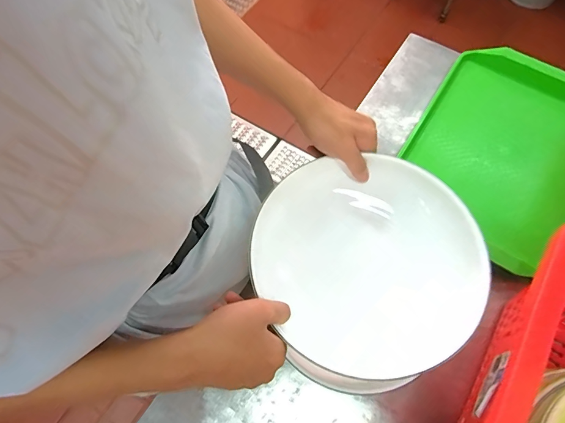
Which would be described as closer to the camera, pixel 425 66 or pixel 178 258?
pixel 178 258

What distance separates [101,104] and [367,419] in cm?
47.4

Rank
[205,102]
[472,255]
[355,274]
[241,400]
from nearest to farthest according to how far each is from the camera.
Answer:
[205,102] < [472,255] < [355,274] < [241,400]

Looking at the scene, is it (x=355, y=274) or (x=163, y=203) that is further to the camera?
(x=355, y=274)

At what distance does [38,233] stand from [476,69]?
0.783 metres

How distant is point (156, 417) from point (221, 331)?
26.0 cm

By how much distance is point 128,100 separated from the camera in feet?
0.735

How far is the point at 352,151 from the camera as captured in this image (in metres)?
0.414

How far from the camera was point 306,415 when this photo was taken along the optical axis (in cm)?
48.7

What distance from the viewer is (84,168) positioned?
0.223 m

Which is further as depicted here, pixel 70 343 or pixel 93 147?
pixel 70 343

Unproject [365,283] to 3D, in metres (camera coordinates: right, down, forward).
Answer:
(0.101, 0.087, 0.438)

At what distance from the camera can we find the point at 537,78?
2.240ft

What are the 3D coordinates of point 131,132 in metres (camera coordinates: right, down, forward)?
(-0.097, -0.050, 0.234)

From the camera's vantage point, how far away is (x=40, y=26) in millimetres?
174

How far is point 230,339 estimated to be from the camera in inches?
11.93

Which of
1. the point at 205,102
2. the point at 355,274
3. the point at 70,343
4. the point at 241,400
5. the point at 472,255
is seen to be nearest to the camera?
the point at 70,343

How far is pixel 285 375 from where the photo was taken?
0.494 meters

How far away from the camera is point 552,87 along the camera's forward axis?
674 millimetres

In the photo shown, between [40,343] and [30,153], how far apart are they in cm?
14.1

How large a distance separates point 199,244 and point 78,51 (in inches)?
7.90

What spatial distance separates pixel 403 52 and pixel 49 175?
2.349ft

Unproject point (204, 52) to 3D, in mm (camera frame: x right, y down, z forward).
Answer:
(-70, -143, 327)
